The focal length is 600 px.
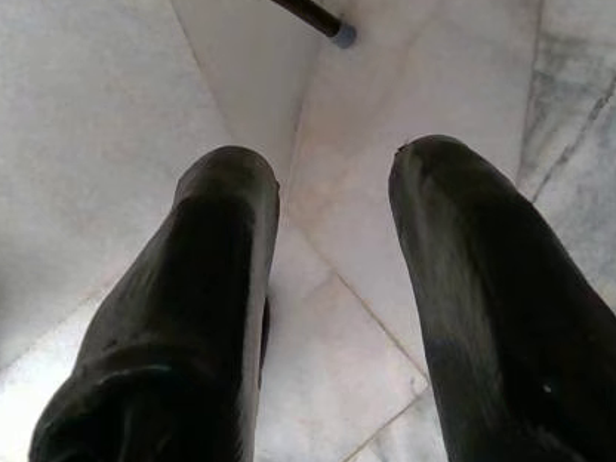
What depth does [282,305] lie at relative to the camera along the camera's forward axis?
659 mm

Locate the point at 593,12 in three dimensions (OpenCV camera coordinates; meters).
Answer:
(0.330, -0.254, 0.693)

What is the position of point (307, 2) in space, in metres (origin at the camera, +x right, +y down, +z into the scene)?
(-0.002, -0.228, 0.596)

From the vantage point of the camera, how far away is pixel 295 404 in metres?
0.664

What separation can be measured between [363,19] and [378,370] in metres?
0.387

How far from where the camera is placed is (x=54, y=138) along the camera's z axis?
638 mm

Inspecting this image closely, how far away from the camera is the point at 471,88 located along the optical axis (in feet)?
2.219

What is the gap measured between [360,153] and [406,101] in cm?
7.8

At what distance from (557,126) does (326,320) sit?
0.345 metres

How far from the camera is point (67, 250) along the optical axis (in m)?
0.641

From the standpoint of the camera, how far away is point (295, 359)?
0.662 m

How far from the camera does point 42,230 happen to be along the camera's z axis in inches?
25.14

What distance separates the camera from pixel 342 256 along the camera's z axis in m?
0.663

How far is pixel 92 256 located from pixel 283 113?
0.255 meters

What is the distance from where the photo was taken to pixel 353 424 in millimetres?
670

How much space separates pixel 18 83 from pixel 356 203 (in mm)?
380

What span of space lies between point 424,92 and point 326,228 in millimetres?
187

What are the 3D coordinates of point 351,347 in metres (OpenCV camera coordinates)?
(0.047, 0.127, 0.665)
